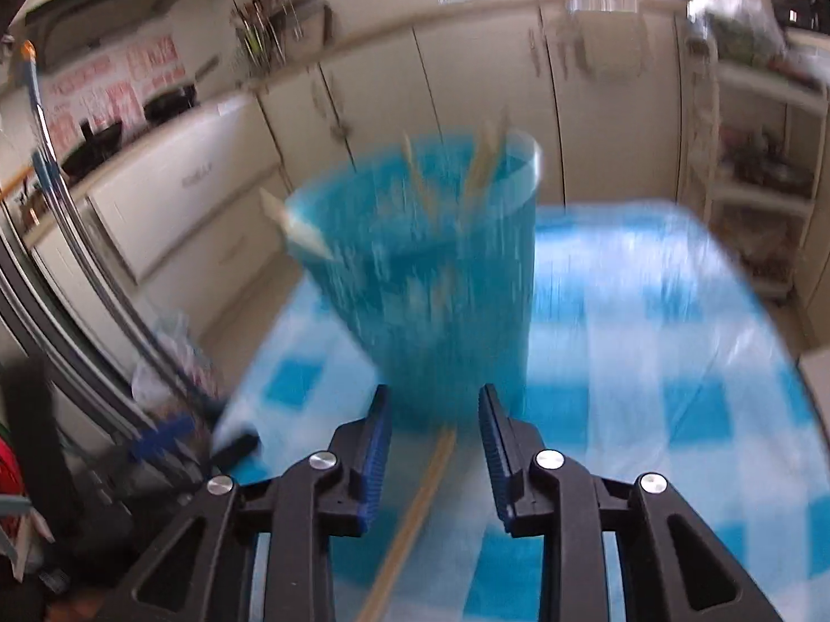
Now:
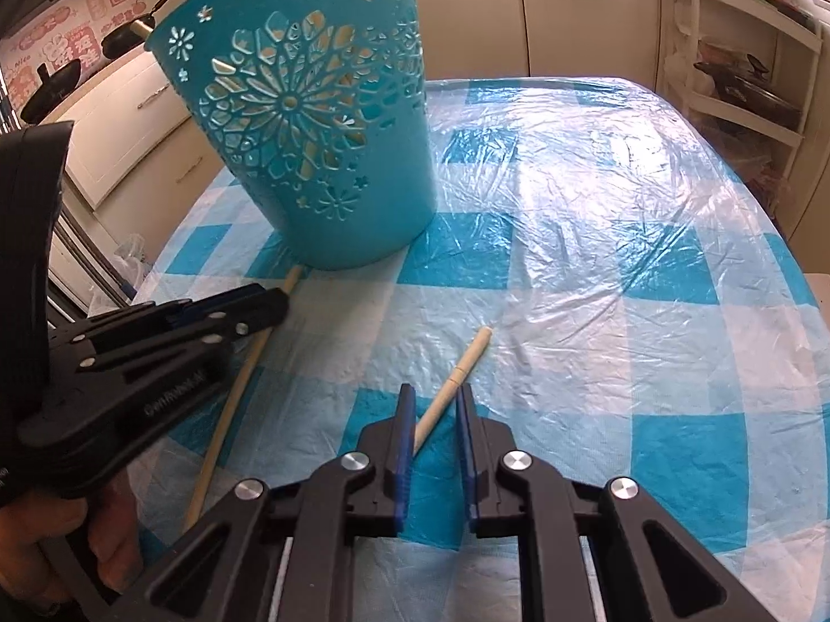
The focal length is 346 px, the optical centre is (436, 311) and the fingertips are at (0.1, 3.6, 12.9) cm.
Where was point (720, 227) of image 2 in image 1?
[742, 371]
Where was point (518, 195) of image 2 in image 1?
[589, 358]
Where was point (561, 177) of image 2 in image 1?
[621, 334]
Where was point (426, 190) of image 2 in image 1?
[522, 369]
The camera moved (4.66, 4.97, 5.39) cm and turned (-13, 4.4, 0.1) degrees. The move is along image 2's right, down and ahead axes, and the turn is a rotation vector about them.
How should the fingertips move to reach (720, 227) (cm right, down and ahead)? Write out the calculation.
In image 1: (742, 371)
Lens distortion: too large to triangulate
Depth ~ 15.1 cm
Right of the camera ~ 17.2 cm
Down from the camera ~ -5.1 cm
Offset = (right, down, depth) - fingertips = (17.2, -5.1, 15.1) - (0.1, 3.6, 12.9) = (17.1, -8.7, 2.2) cm
If I closed now, would that point be between the fingertips? no
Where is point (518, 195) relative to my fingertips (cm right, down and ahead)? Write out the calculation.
In image 1: (589, 358)
Lens distortion: too large to triangulate
Depth ~ 19.6 cm
Right of the camera ~ 4.9 cm
Down from the camera ~ -7.0 cm
Offset = (right, down, depth) - fingertips = (4.9, -7.0, 19.6) - (0.1, 3.6, 12.9) = (4.8, -10.6, 6.7) cm
If I closed now, would that point be between the fingertips? no
